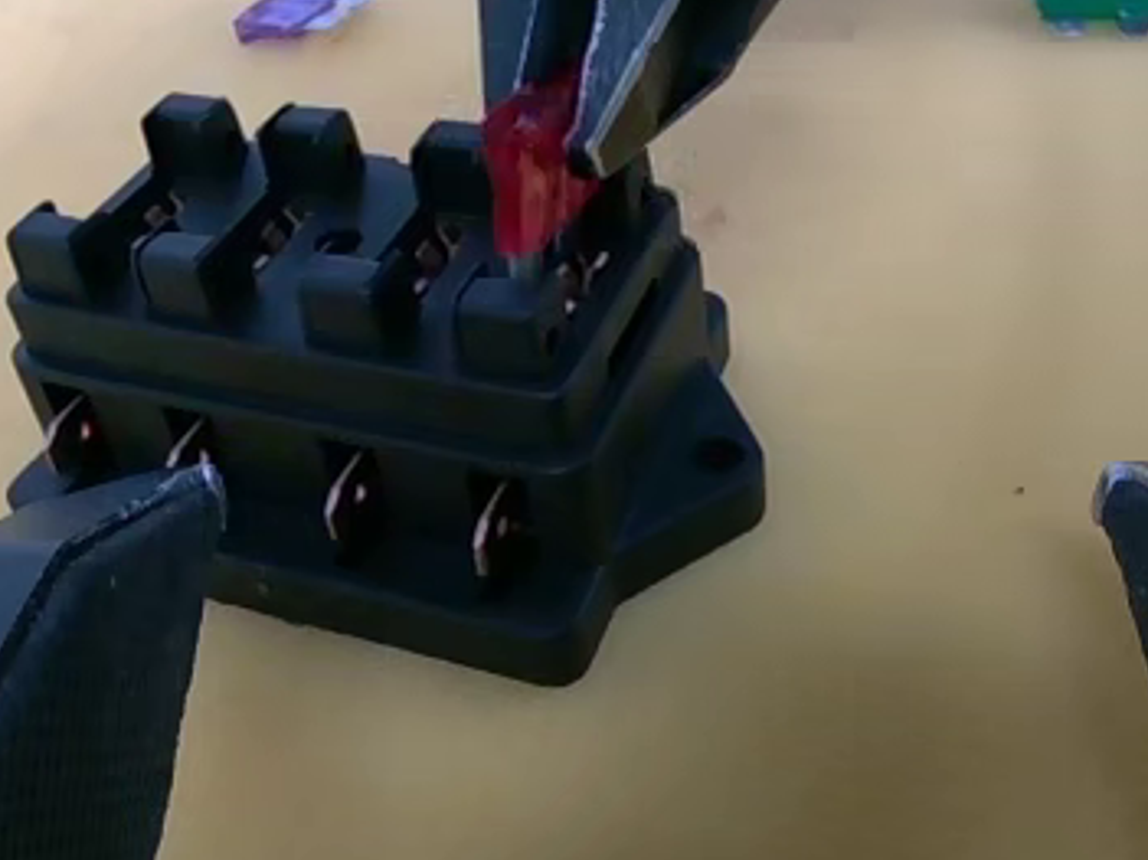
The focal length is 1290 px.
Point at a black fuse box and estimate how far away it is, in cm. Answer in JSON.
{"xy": [462, 456], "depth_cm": 11.6}
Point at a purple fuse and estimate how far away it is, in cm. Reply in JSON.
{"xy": [295, 8], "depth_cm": 23.2}
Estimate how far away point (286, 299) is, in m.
0.12
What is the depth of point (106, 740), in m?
0.08
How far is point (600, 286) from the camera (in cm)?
11.8
